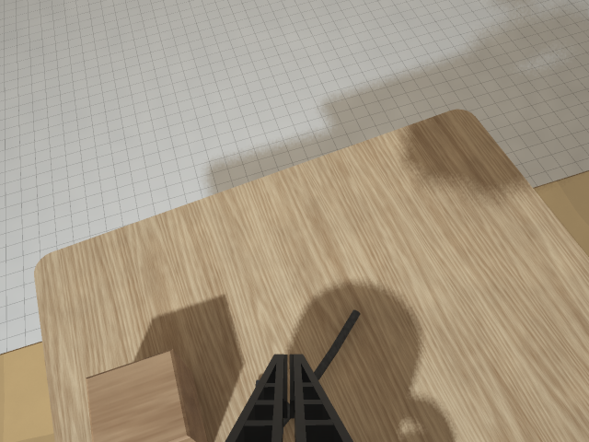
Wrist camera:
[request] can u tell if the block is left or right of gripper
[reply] left
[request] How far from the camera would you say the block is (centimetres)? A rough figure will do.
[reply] about 29 cm
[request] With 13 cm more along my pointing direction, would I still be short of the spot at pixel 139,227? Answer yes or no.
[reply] yes
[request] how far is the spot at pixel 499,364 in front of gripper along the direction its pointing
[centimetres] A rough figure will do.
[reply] about 16 cm
